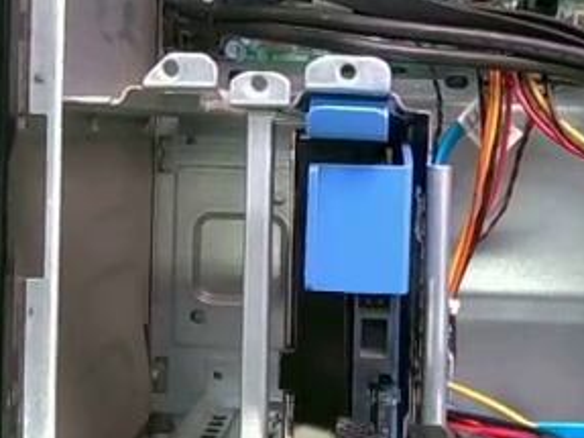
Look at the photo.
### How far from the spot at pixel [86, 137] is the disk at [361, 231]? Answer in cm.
They're about 11.2 centimeters apart.

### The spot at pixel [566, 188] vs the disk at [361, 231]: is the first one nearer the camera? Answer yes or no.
No

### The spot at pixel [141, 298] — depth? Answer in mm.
Depth: 310 millimeters.

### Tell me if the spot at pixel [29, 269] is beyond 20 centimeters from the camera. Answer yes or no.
No

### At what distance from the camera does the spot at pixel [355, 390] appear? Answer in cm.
It's 17.1 centimeters away.

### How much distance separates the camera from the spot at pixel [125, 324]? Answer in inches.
I'd say 11.4 inches.

